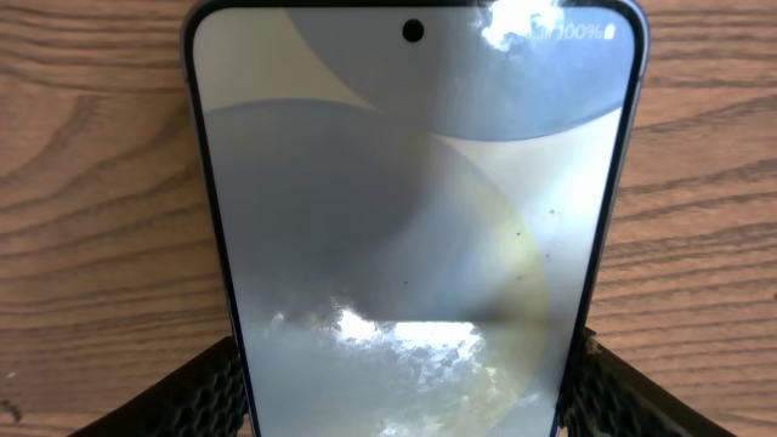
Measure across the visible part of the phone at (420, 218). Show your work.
Physical span ≈ 7.3 cm
Opposite edges: (213, 218), (607, 218)
Apparent span = 607 − 213 = 394 px
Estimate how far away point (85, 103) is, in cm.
11.2
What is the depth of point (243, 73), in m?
0.06
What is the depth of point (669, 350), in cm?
14.2
